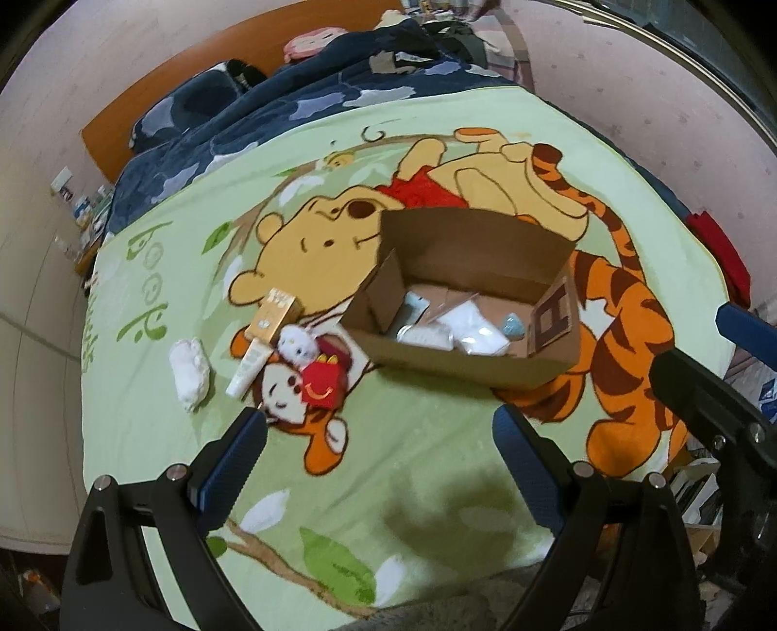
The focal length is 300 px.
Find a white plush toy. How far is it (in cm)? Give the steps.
Location: (299, 345)
Edges: (285, 360), (309, 331)
Size in pixels = √((309 − 285)² + (360 − 331)²) = 38 px
True size ≈ 5.4 cm
Depth = focal length × true size / size in pixels = 300 × 5.4 / 38 = 42.6 cm
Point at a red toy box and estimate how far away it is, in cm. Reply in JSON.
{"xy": [323, 384], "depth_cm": 38.0}
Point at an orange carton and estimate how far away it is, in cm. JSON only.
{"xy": [272, 316], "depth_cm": 42.8}
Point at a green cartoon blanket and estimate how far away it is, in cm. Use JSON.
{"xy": [398, 486], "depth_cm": 34.4}
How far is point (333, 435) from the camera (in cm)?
38.4
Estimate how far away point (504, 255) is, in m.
0.340
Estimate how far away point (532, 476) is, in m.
0.075
